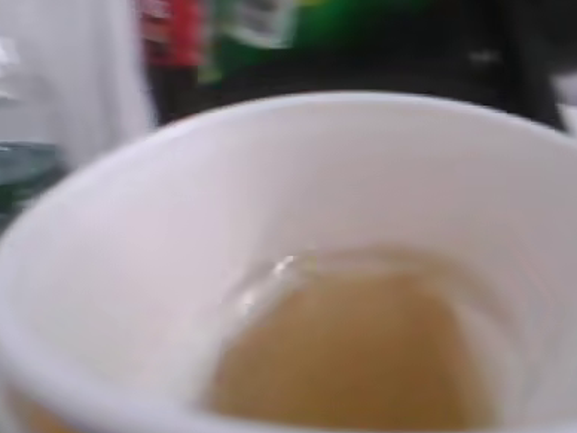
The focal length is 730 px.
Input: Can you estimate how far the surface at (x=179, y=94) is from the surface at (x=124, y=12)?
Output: 6.5 in
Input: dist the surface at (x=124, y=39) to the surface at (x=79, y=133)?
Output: 3.0 in
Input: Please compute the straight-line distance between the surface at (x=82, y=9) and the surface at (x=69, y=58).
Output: 1.4 in
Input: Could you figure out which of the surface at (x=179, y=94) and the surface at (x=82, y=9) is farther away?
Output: the surface at (x=82, y=9)
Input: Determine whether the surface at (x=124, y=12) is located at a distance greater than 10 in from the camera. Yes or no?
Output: yes
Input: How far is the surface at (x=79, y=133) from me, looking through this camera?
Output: 20.4 in
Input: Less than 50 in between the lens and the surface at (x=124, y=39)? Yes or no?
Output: yes
